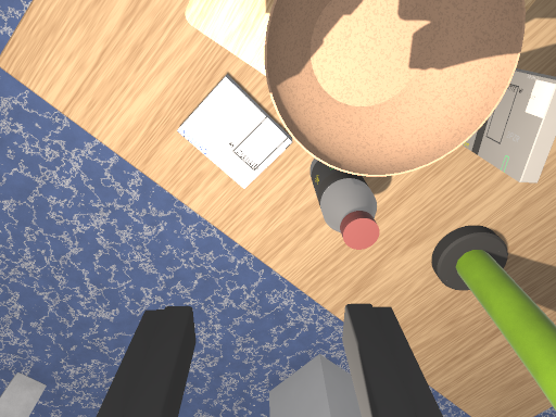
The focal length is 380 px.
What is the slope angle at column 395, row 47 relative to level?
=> ~0 deg
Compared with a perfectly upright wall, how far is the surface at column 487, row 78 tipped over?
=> ~19 deg
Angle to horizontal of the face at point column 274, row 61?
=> ~70 deg
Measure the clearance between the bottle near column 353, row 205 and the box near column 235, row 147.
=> ~0.04 m
